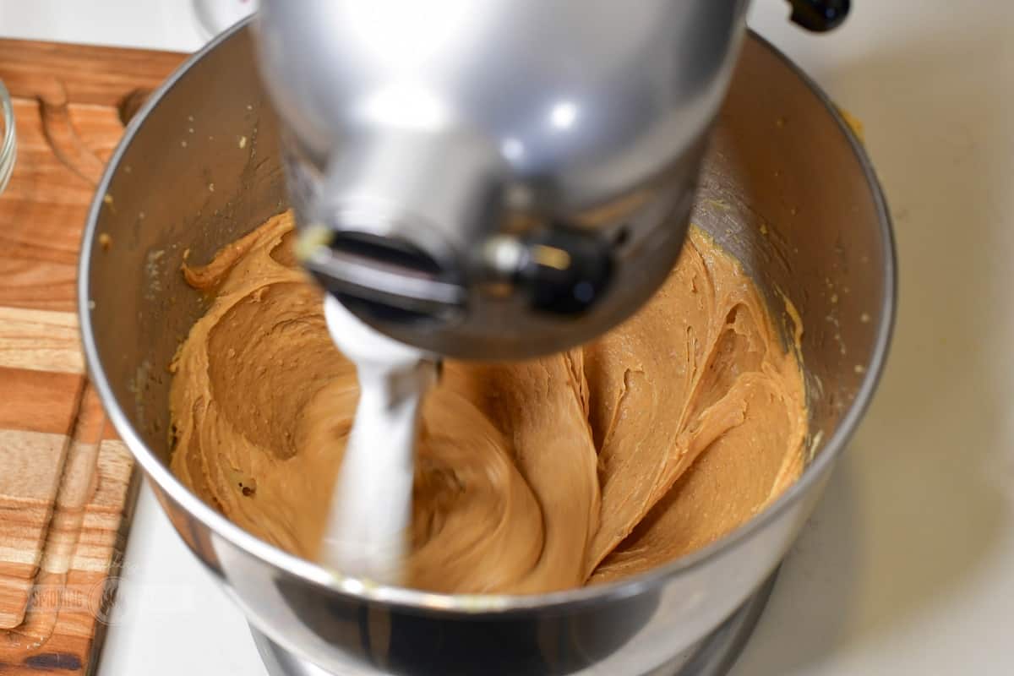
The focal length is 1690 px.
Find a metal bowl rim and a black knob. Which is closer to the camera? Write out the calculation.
Metal bowl rim: at (480, 601), depth: about 40.8 cm
Black knob: at (564, 269), depth: about 35.7 cm
Compare the depths: 35.7 < 40.8
Answer: black knob
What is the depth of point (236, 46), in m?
0.531
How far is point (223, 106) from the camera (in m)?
0.549
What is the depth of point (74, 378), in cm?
60.5
